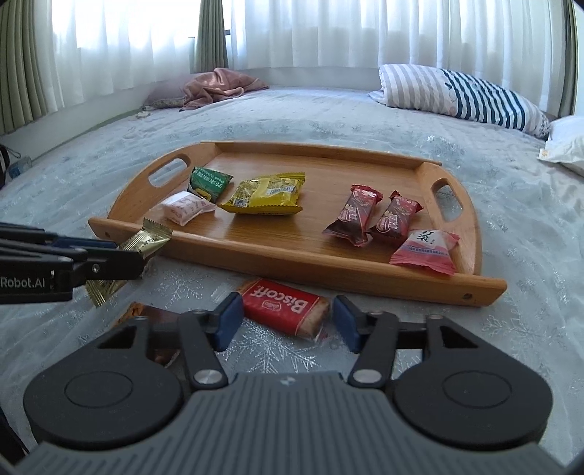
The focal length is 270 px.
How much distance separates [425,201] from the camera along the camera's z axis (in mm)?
277

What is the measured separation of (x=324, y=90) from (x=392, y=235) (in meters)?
1.364

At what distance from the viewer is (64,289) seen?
0.088 metres

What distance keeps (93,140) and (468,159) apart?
3.388 ft

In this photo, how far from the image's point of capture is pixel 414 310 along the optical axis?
16.5 centimetres

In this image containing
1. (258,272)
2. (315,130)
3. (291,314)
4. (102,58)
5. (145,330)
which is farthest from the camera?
(102,58)

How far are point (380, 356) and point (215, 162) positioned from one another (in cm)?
36.9

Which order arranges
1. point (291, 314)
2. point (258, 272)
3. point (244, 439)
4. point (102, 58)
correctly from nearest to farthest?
point (244, 439)
point (291, 314)
point (258, 272)
point (102, 58)

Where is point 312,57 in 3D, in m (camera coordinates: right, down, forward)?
(0.134, -1.038, 1.369)

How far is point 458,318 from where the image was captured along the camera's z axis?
0.154 meters

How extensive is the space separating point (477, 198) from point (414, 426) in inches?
12.65

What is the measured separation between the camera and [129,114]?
1.072m

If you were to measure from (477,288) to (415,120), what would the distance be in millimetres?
779

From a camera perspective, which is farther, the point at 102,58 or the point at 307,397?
the point at 102,58

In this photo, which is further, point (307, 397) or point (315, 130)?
point (315, 130)

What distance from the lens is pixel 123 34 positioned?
32.51 inches

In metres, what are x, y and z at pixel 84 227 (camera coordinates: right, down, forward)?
(-0.242, -0.007, 0.253)

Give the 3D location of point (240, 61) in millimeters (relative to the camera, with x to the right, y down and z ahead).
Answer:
(-321, -1110, 1495)

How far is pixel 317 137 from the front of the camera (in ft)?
1.522

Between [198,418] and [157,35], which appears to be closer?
[198,418]

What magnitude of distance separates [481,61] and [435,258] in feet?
5.323

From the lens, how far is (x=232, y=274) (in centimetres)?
19.8

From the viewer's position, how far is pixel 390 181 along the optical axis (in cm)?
31.8
